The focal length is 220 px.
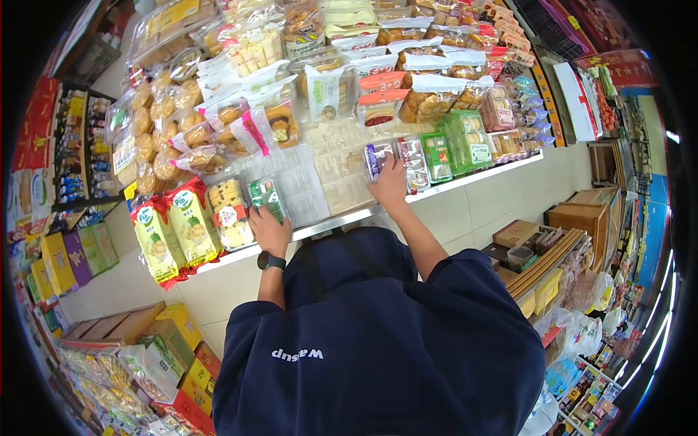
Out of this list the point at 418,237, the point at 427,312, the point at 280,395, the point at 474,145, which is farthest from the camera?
the point at 474,145

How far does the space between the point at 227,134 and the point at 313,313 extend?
47.1 cm

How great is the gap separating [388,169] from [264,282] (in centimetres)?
40.4

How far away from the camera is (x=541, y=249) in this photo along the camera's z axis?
1.270 metres

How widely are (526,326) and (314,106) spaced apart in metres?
0.657

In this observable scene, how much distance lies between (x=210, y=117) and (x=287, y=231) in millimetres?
360

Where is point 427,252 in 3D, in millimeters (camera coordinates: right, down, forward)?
(175, 62, 459)

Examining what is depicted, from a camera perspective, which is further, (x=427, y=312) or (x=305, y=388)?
(x=427, y=312)

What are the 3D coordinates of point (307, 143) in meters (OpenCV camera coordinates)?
(-0.116, -0.240, 0.634)

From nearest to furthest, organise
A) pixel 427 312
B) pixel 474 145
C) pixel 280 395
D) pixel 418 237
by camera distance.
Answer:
pixel 280 395, pixel 427 312, pixel 418 237, pixel 474 145

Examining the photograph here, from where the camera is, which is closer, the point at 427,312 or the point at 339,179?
the point at 427,312

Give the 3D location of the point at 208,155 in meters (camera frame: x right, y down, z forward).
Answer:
(-0.337, -0.165, 0.452)

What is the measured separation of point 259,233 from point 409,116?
0.557 metres

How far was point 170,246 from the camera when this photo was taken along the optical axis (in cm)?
44.5

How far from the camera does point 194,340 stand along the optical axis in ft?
4.059

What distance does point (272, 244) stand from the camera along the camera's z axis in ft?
1.625

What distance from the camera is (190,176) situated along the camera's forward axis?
55.4 centimetres

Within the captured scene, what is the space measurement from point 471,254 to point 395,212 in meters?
0.198

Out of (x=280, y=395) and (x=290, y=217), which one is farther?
(x=290, y=217)

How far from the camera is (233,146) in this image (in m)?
0.534

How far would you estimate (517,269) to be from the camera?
4.046 ft

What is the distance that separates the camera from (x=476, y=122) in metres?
0.544

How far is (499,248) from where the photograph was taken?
153.4cm
